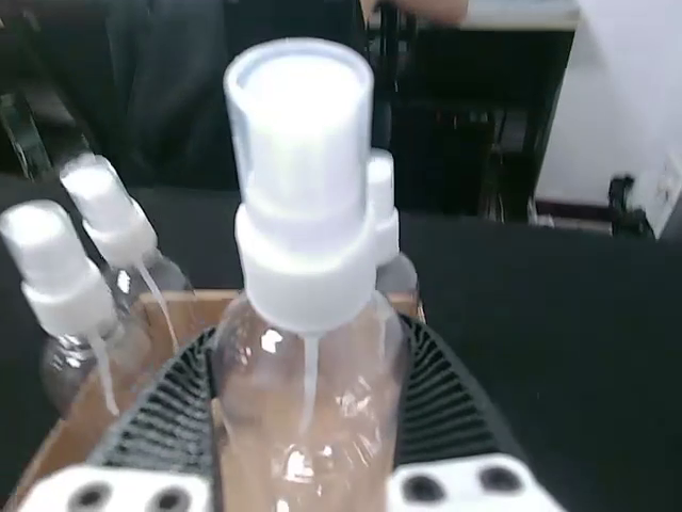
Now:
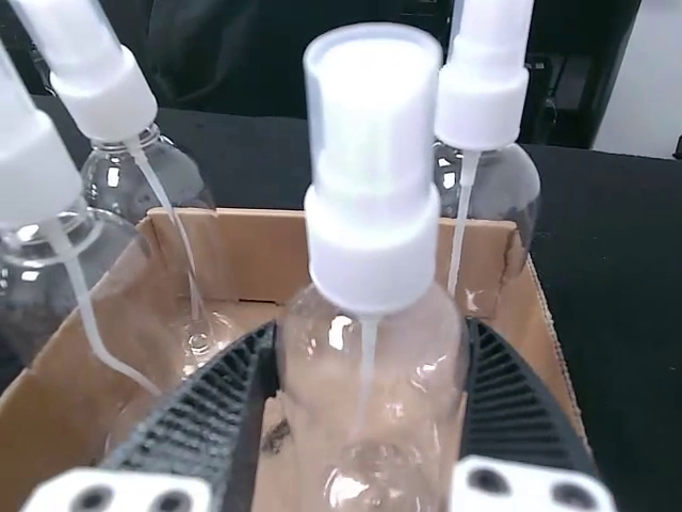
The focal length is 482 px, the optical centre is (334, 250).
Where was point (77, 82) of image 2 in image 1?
[102, 228]
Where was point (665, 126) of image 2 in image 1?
[599, 170]
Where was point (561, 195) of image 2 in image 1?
[470, 262]
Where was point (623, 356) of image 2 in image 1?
[510, 392]
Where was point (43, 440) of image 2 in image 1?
hidden
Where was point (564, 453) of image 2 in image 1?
on the gripper
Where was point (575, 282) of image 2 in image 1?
[478, 334]
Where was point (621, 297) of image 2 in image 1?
[511, 344]
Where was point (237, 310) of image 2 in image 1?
hidden
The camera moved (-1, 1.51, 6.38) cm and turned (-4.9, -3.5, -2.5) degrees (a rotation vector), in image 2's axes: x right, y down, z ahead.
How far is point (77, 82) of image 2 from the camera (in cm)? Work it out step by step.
In image 1: (102, 228)
Lens distortion: small
Without the rotation = (102, 228) rotated by (4.9, 3.5, 2.5) degrees = (138, 178)
Shift in y = 178 - 82 = 96 px
Pixels from centre = 178 - 250 = -72 px
Depth = (focal length * move down - pixels from centre * move ahead) / shift = (482 * 1.51 - (-72) * 6.38) / 96 = (727.82 - (-459.36)) / 96 = 1187.18 / 96 = 12.4 cm
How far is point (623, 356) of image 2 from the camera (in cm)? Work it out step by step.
In image 1: (510, 392)
Lens distortion: small
Without the rotation = (510, 392) rotated by (4.9, 3.5, 2.5) degrees = (534, 359)
Shift in x = 534 - 623 = -89 px
Pixels from centre = 534 - 334 = 200 px
Depth = (focal length * move right - pixels from centre * move ahead) / shift = (482 * (-1) - 200 * 6.38) / (-89) = (-482 - 1276) / (-89) = -1758 / (-89) = 19.8 cm
